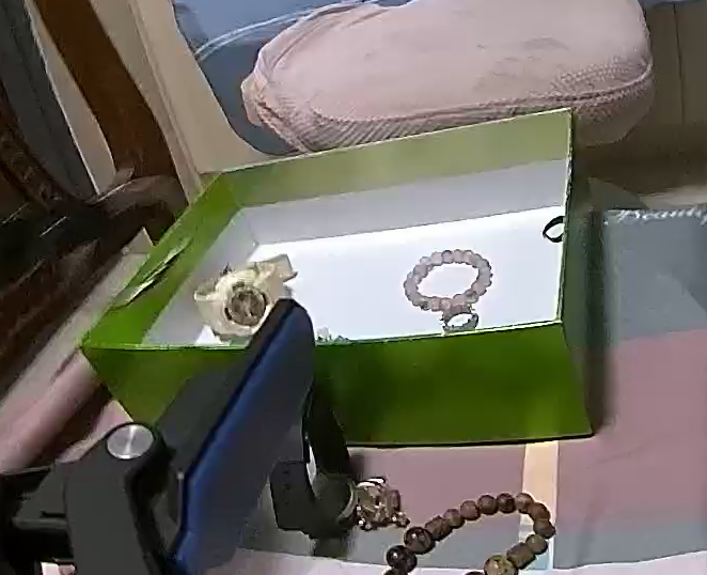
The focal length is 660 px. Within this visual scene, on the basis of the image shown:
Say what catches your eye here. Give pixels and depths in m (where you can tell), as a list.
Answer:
- dark watch (317, 483): 0.284 m
- box (429, 382): 0.286 m
- brown bead bracelet (472, 553)
- pink cushion (451, 61): 0.528 m

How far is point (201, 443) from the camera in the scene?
0.09 meters

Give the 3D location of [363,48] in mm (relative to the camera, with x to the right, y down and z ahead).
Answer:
(5, -237, 631)

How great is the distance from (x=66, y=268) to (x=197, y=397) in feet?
1.27

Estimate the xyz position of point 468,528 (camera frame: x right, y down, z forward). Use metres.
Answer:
(0.044, 0.107, 0.273)

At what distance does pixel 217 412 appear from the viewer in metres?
0.09

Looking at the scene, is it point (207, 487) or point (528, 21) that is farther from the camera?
point (528, 21)

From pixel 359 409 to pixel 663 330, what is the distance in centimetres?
15.6

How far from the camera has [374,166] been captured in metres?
0.46

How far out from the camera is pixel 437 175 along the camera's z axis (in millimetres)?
448

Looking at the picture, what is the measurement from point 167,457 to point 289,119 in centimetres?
52.7

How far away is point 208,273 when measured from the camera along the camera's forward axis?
483 mm

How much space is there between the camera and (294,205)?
505mm

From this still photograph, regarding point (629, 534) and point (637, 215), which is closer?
point (629, 534)

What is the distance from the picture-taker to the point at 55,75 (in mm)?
1330

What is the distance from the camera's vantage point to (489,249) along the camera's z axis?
425 millimetres

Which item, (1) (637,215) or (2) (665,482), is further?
(1) (637,215)

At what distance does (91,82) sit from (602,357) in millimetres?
413
